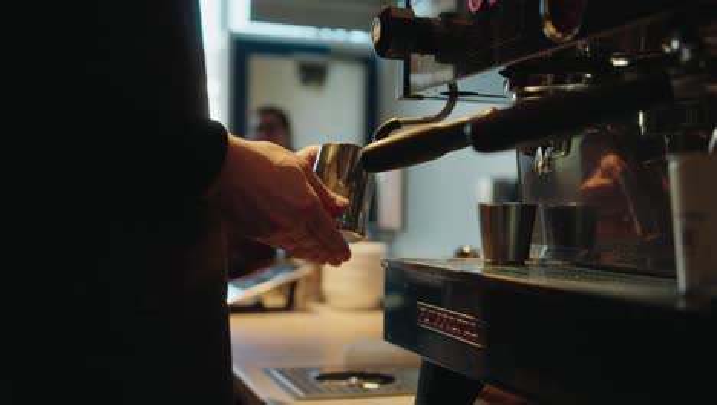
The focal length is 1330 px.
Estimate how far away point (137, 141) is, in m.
1.013
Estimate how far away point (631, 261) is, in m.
1.091
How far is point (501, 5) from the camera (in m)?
1.049
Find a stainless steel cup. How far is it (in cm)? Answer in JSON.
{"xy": [347, 186], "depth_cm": 118.6}
